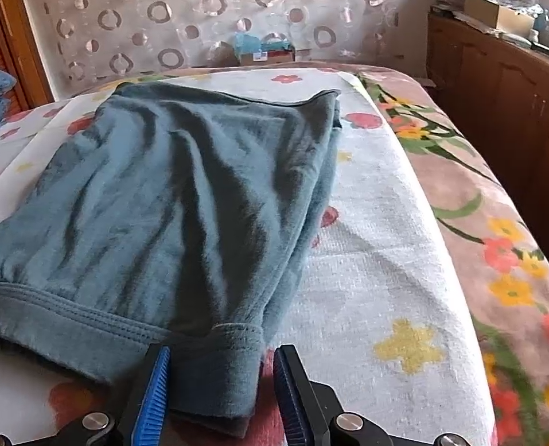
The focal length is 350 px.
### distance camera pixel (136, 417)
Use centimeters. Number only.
7.3

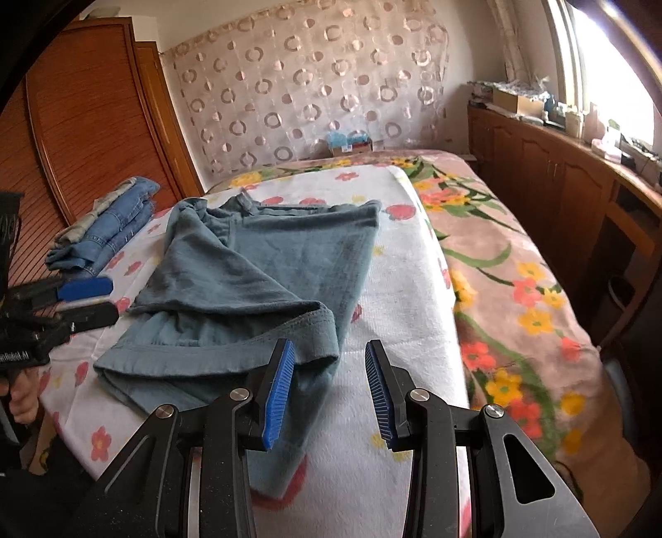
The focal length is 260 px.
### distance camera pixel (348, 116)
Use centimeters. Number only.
172.2

